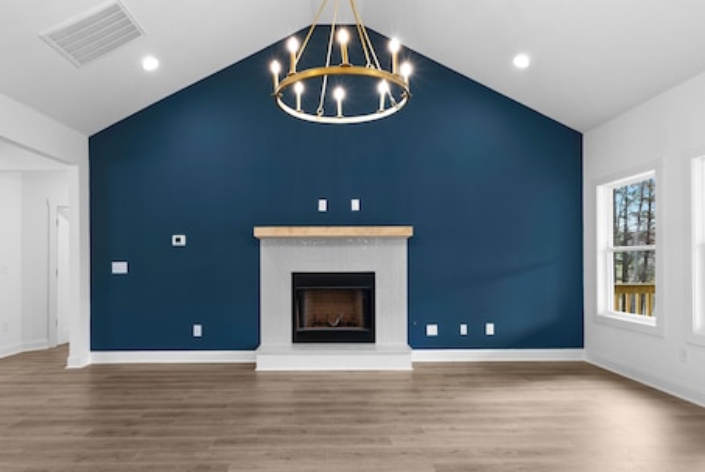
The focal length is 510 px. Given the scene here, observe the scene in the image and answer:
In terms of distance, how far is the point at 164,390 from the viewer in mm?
4507

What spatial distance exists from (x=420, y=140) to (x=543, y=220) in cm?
170

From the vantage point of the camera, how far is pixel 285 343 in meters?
5.85

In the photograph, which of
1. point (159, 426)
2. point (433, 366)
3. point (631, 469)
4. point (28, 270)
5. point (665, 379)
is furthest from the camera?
point (28, 270)

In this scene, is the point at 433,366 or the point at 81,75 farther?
the point at 433,366

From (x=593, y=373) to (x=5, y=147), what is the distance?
6.43 meters

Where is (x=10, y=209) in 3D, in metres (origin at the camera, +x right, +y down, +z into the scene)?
(-4.54, -0.34, 6.65)

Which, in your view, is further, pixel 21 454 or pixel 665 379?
pixel 665 379

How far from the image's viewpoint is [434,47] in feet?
19.2

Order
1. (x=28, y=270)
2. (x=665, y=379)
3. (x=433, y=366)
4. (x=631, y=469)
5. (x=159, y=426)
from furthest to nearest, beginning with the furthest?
1. (x=28, y=270)
2. (x=433, y=366)
3. (x=665, y=379)
4. (x=159, y=426)
5. (x=631, y=469)

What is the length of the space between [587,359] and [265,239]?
13.0 ft

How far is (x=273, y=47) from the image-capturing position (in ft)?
20.2

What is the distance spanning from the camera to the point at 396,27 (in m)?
5.91

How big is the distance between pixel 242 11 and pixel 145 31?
1036 millimetres

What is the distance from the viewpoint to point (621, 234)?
5.63m

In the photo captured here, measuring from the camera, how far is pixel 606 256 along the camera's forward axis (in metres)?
5.79

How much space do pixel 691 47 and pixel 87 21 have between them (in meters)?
4.58

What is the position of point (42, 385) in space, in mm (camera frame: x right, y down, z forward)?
(-2937, 1418, 4662)

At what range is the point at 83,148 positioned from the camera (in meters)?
5.79

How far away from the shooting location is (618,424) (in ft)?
11.7

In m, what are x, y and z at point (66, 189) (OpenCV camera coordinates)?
(-3.97, -0.64, 6.99)

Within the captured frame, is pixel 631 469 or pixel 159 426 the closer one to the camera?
pixel 631 469

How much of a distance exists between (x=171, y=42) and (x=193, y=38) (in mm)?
241
